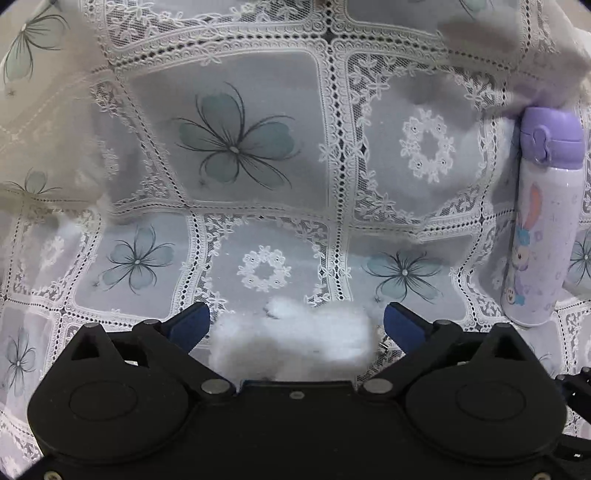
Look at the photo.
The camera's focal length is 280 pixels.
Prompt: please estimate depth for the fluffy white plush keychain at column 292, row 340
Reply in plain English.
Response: 6.3in or so.

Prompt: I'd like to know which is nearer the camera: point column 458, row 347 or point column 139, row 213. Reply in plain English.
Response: It looks like point column 458, row 347 is nearer.

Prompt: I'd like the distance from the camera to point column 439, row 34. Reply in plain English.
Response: Roughly 4.1in from the viewpoint.

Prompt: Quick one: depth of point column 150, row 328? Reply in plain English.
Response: 3.4in.

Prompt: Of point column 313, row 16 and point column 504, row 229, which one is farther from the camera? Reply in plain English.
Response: I'd go with point column 504, row 229.

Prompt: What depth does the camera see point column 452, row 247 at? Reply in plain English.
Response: I'd say 8.3in.

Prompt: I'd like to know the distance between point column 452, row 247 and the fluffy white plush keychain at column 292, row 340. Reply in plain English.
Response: They're about 6.2in apart.

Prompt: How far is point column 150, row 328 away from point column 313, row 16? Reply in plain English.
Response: Close to 6.3in.

